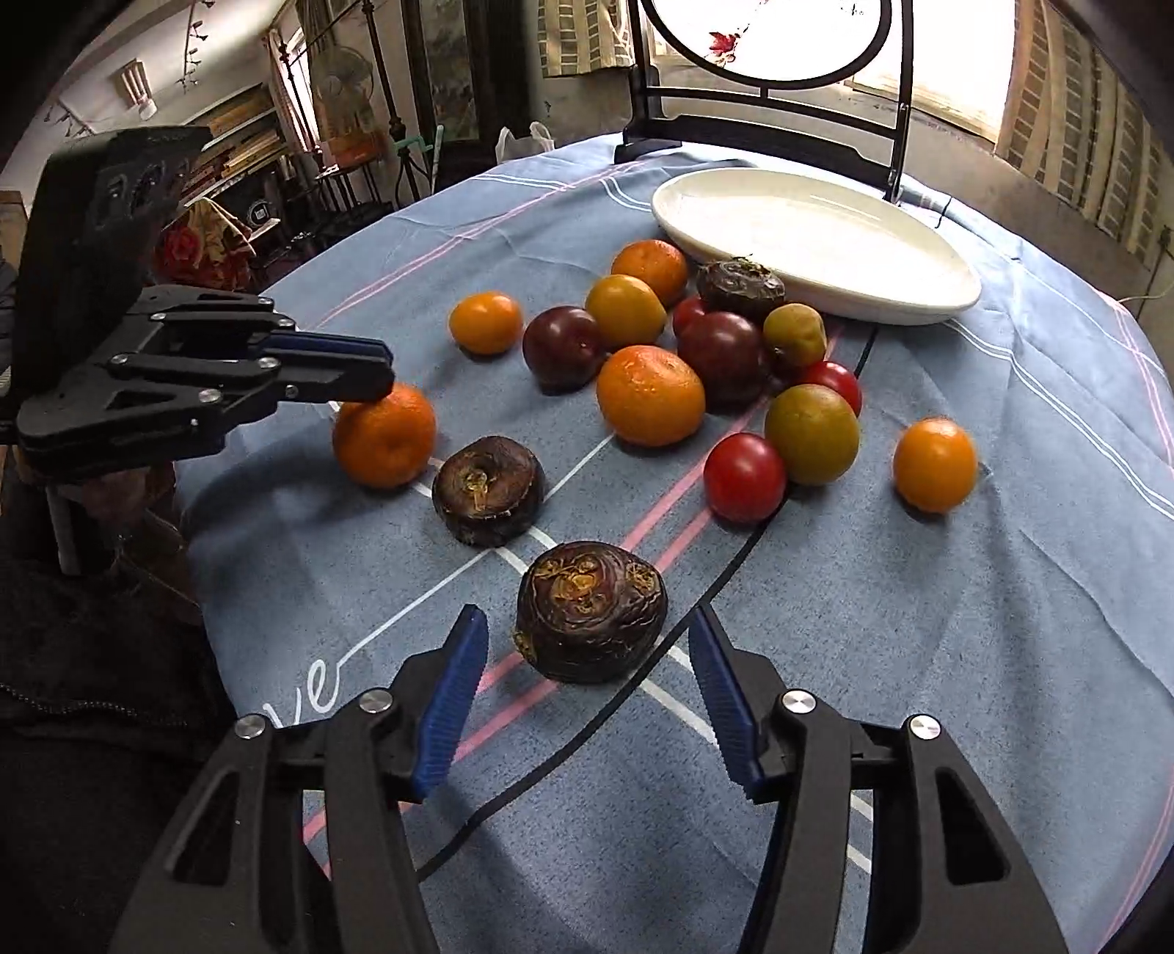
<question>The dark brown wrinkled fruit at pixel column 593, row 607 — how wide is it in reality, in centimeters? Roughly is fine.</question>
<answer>~4 centimeters</answer>
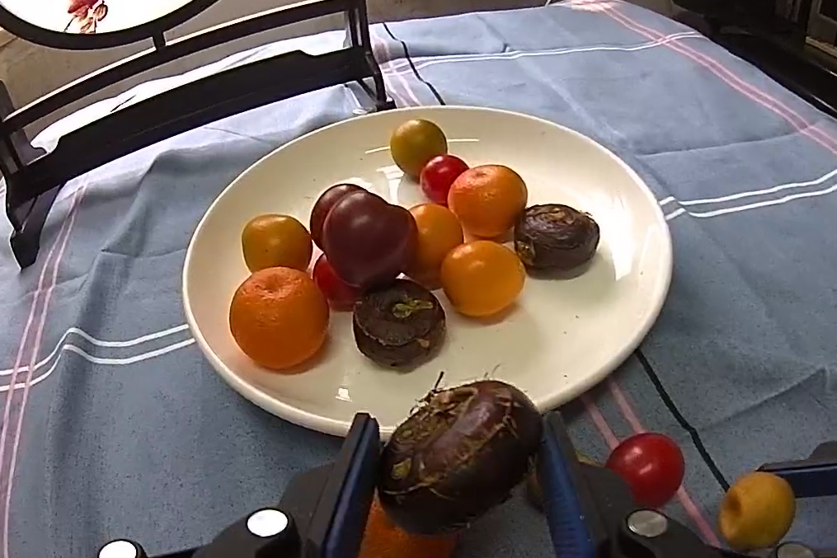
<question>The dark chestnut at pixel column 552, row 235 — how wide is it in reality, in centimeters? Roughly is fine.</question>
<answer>~4 centimeters</answer>
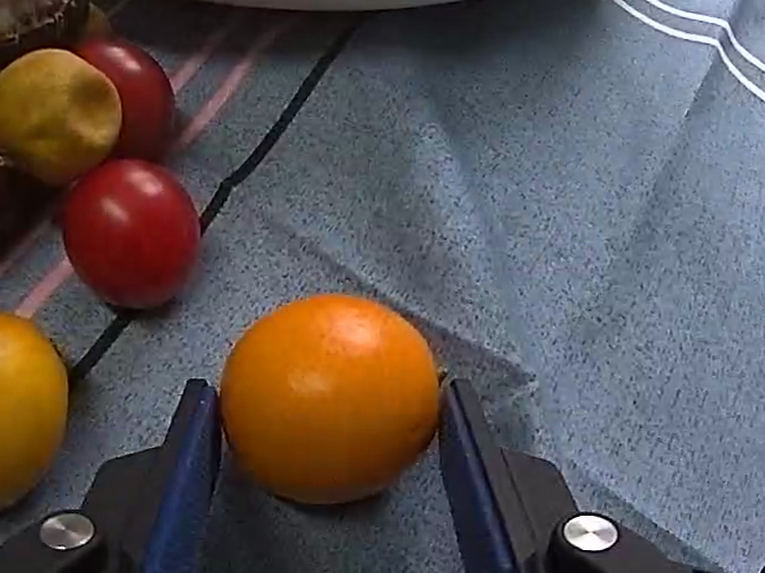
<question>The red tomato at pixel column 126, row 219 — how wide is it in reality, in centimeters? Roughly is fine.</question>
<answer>~3 centimeters</answer>
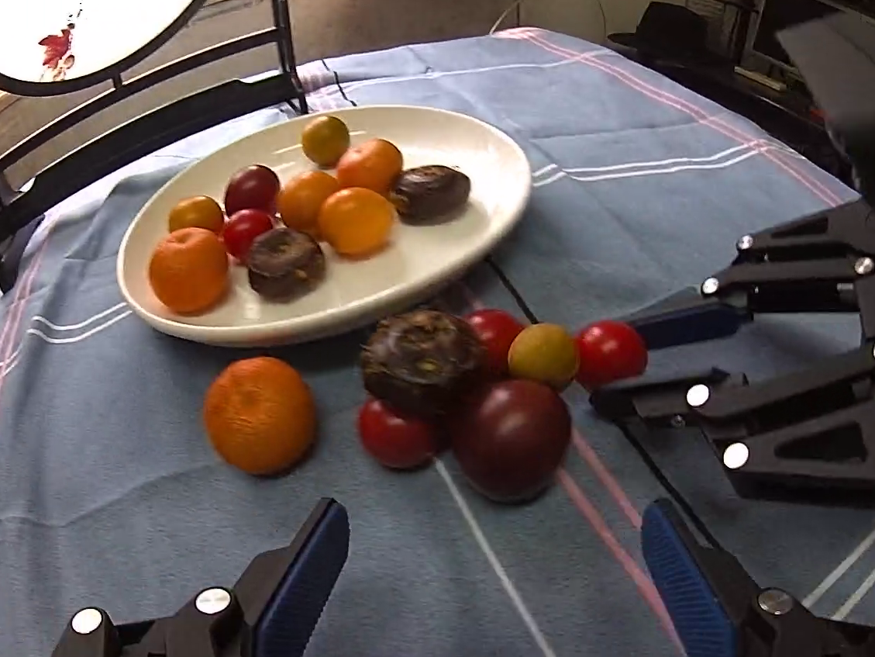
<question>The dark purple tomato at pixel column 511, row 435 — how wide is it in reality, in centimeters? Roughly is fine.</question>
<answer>~4 centimeters</answer>
